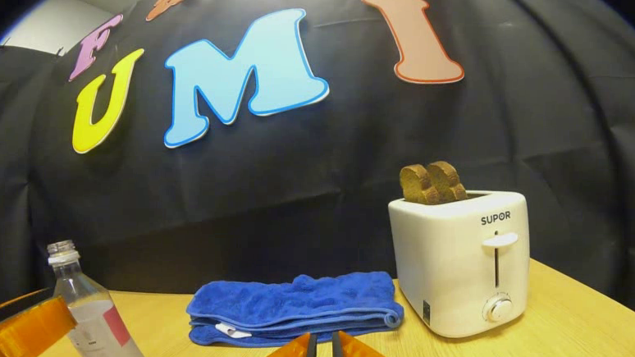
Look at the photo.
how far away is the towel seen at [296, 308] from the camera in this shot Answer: 11.8 in
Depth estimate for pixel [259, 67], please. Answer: 17.6 in
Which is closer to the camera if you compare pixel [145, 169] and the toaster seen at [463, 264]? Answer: the toaster seen at [463, 264]
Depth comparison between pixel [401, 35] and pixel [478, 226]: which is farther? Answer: pixel [401, 35]
